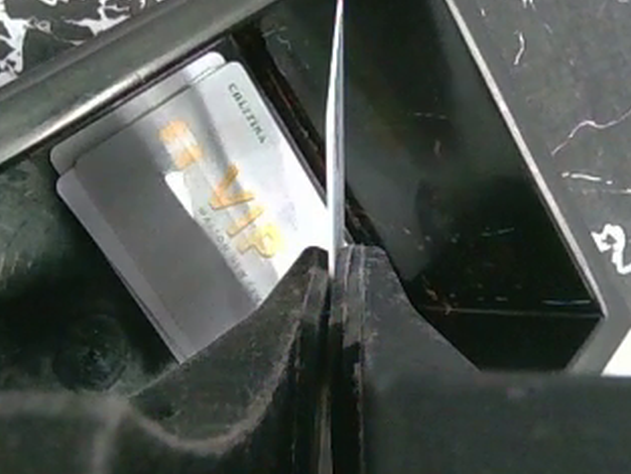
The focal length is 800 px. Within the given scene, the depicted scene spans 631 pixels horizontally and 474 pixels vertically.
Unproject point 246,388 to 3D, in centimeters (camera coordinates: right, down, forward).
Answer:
(-0.7, 1.5, 8.2)

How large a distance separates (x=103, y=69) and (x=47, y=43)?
0.084 metres

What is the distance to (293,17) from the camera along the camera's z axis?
0.194 metres

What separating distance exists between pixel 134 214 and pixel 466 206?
0.268 ft

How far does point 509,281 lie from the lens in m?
0.202

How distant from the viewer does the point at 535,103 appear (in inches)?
11.51

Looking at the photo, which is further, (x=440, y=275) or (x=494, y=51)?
(x=440, y=275)

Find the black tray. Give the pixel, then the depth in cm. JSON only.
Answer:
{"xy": [186, 19], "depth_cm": 12.6}

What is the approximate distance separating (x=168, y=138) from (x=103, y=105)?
3.27 inches

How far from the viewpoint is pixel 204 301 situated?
207 mm

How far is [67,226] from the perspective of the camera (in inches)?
7.52

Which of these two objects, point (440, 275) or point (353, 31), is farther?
point (440, 275)

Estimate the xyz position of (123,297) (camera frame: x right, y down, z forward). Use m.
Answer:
(-0.046, 0.014, 0.198)

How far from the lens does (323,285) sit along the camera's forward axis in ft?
0.388

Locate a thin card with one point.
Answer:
[333,122]

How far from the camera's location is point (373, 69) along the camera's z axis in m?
0.186

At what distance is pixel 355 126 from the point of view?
20.7 cm

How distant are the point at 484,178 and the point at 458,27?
1.54 inches

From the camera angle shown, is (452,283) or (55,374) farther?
(452,283)
